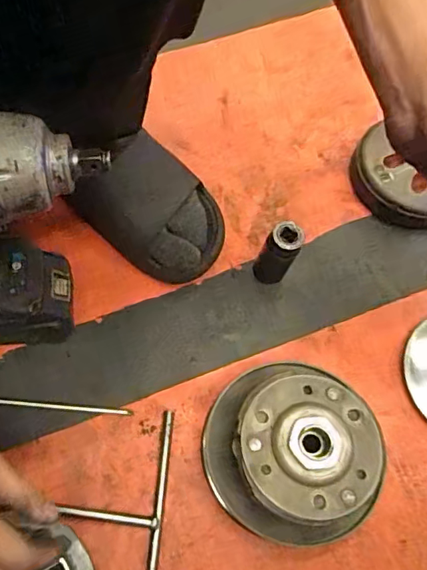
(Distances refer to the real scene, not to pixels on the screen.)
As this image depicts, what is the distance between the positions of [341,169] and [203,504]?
15.80 inches

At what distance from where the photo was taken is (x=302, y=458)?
38.8 cm

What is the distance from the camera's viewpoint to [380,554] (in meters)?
0.45

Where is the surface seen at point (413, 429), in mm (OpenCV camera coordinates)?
(186, 139, 495)

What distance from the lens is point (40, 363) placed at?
472 mm

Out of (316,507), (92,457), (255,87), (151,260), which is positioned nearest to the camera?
(316,507)

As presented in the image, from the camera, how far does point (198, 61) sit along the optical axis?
64.4cm

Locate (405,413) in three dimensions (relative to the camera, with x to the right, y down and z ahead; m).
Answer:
(0.180, 0.124, 0.499)

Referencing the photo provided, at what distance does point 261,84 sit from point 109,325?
0.37m

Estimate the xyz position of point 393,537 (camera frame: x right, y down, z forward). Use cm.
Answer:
(15.8, 22.8, 46.1)

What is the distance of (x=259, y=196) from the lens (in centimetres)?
58.3

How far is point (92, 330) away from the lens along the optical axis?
0.49m

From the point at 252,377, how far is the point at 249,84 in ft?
1.26

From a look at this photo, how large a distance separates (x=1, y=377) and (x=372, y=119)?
519 mm

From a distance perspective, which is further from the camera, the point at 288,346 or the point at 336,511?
the point at 288,346

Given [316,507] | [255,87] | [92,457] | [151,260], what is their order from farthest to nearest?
1. [255,87]
2. [151,260]
3. [92,457]
4. [316,507]

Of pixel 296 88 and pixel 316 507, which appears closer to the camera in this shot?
pixel 316 507

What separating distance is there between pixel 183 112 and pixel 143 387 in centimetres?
34.1

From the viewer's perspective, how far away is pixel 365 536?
0.46 meters

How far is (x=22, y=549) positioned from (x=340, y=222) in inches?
18.10

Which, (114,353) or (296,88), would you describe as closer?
(114,353)

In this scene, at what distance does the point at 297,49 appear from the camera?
67.8 cm

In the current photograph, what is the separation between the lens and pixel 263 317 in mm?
531
